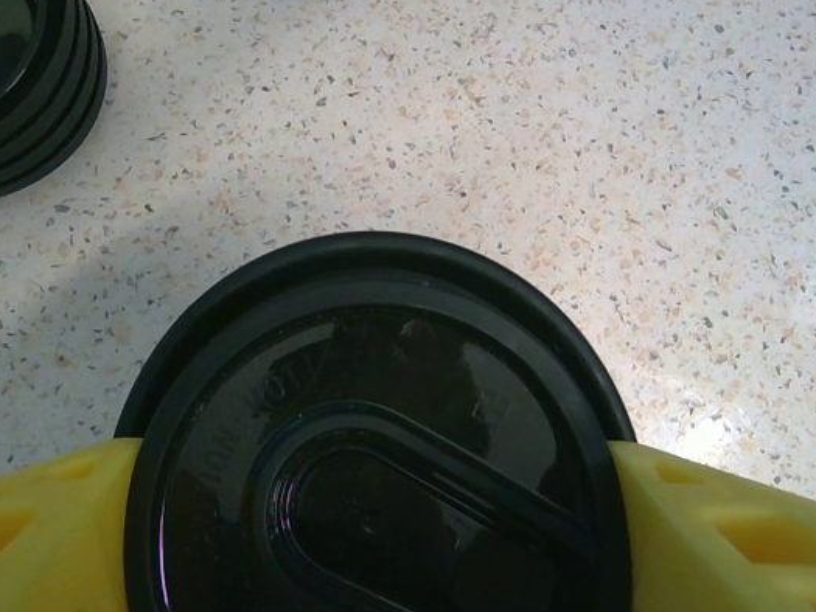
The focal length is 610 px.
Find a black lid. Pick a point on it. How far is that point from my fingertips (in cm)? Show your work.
Where the fingertips would meet: pixel (371, 476), depth: about 9.3 cm
Black lid: pixel (375, 449), depth: about 8.7 cm
Forward = object depth - fingertip depth = 8.7 - 9.3 = -0.6 cm
Right of the fingertips: about 0.0 cm
Down from the fingertips: about -0.6 cm
Distance = sqrt(forward^2 + right^2 + down^2) = sqrt((-0.6)^2 + 0.0^2 + (-0.6)^2) = 0.8 cm
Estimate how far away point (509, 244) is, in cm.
21.0
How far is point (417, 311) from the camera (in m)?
0.09
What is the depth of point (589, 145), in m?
0.22
